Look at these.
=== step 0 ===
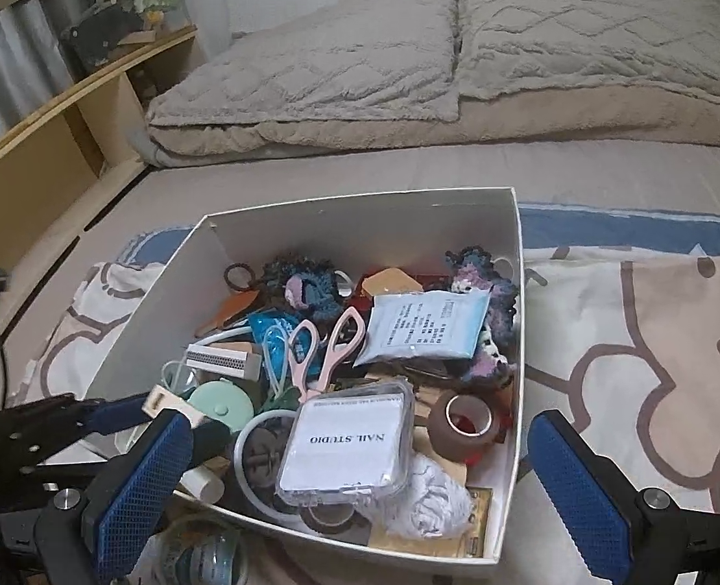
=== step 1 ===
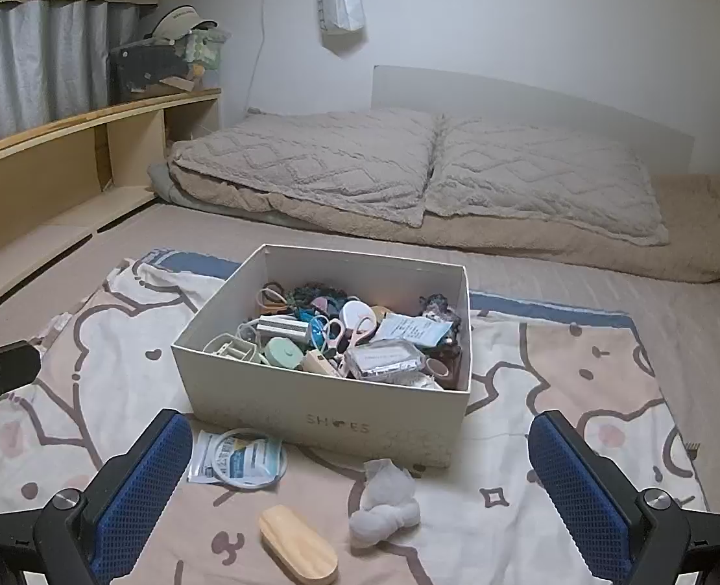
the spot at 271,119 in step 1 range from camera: 1.178 meters.
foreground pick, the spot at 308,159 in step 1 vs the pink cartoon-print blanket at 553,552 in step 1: The pink cartoon-print blanket at 553,552 in step 1.
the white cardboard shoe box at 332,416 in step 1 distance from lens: 0.384 meters.
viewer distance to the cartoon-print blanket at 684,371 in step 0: 0.243 meters.
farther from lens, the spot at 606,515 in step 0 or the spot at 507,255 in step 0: The spot at 507,255 in step 0.
